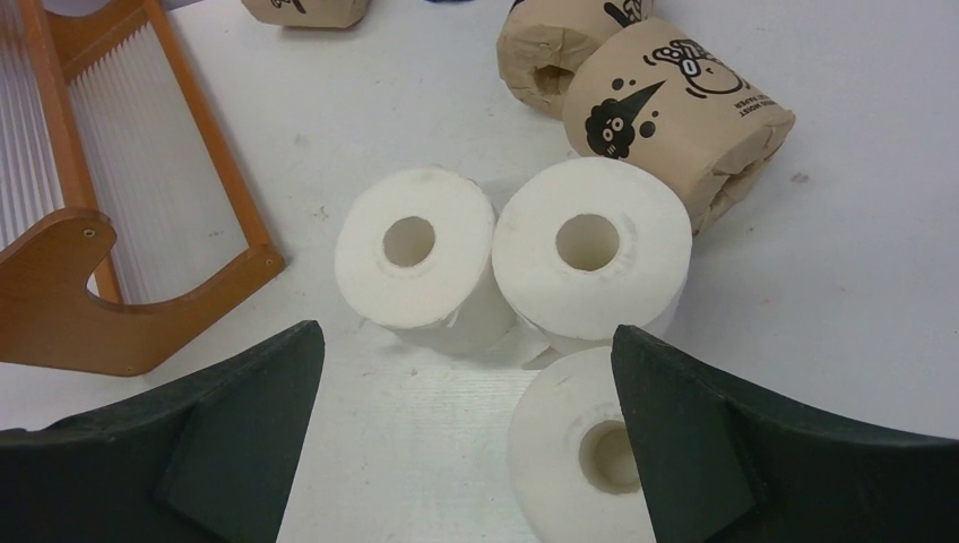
### If you pan a magnifier upward starting at the photo's bottom edge, which of the brown roll at pixel (554, 33) or the white roll at pixel (594, 234) does it pass over first? Format: JSON
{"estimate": "the white roll"}

### From the camera's view, does the brown roll at pixel (554, 33) add to the count of things on the gripper's left side? Format: JSON
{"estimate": "no"}

